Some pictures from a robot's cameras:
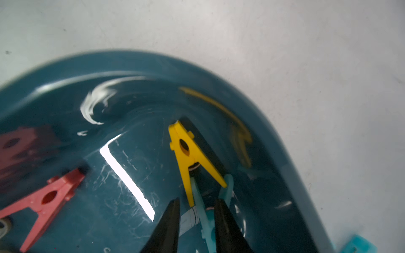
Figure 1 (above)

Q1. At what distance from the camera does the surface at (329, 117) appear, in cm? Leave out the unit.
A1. 11.7

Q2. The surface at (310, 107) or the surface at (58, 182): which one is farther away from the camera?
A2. surface at (310, 107)

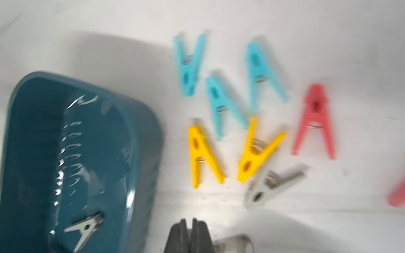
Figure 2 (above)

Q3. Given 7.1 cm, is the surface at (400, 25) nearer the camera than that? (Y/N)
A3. N.

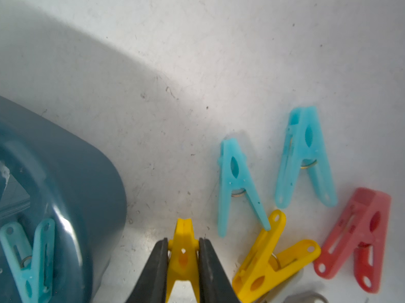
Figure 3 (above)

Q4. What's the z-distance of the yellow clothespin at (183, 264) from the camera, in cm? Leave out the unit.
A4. 8.2

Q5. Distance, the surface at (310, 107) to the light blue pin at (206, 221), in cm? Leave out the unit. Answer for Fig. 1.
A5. 11.6

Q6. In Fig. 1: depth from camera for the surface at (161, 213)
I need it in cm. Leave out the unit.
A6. 10.5

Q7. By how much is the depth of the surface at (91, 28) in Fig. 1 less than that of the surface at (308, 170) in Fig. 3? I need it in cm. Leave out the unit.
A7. 2.7

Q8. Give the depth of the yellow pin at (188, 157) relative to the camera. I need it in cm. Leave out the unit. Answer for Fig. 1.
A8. 9.8

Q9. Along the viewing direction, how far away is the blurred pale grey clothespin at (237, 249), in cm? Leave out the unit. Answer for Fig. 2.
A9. 22.4

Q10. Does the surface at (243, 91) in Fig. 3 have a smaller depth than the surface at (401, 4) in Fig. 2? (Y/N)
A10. Y.

